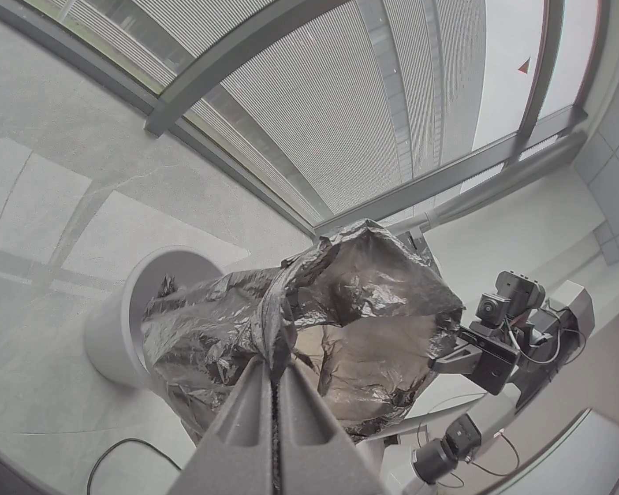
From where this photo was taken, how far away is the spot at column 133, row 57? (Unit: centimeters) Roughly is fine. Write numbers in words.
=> forty-six centimetres
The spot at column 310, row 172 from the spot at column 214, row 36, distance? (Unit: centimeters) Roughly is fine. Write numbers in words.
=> eighty-six centimetres
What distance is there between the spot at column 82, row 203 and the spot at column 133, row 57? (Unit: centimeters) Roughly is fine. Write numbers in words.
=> fifty-six centimetres
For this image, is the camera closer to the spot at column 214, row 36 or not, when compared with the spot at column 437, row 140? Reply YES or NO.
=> YES
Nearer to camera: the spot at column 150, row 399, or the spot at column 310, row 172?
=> the spot at column 150, row 399
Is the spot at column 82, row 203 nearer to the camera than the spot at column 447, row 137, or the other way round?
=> the spot at column 82, row 203
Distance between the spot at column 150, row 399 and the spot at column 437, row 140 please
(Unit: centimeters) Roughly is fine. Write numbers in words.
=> one hundred seventy-eight centimetres
